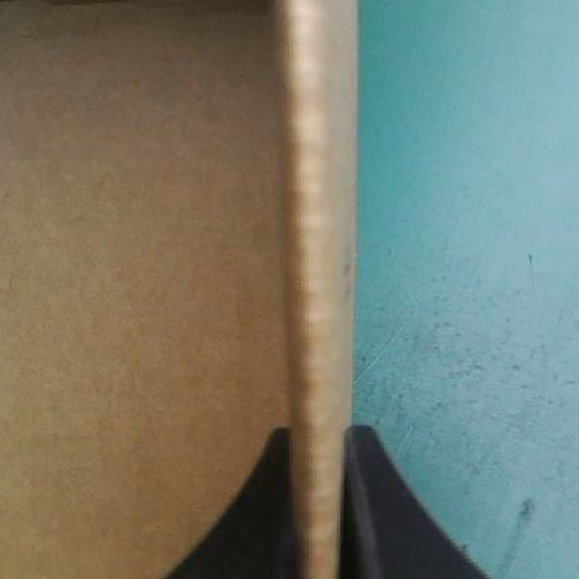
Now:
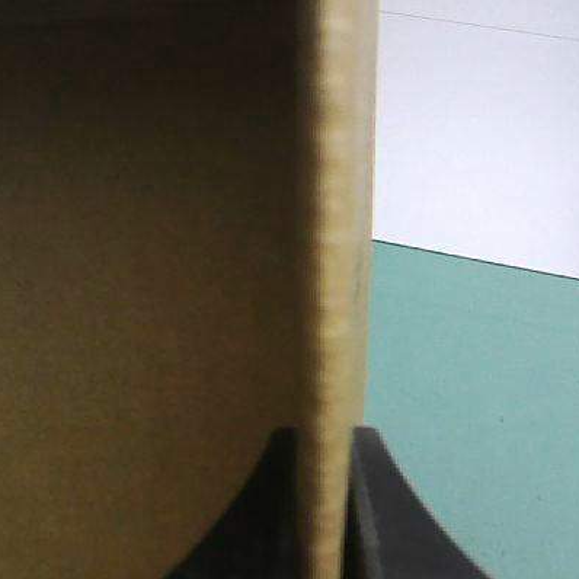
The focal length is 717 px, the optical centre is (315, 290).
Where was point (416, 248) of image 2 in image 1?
out of view
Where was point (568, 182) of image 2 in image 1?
out of view
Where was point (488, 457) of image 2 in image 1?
out of view
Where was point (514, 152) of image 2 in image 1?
out of view
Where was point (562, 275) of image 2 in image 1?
out of view
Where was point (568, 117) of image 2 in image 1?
out of view
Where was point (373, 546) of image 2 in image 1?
on the gripper
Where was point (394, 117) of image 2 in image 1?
out of view
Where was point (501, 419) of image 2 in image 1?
out of view
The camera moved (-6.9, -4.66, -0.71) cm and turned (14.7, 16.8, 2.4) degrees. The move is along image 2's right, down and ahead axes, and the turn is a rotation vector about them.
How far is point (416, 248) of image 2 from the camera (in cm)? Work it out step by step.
In image 1: out of view, so can't triangulate
Depth by eye: about 59.2 cm
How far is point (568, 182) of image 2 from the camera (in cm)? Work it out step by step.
In image 1: out of view, so can't triangulate
Depth by eye: about 64.5 cm
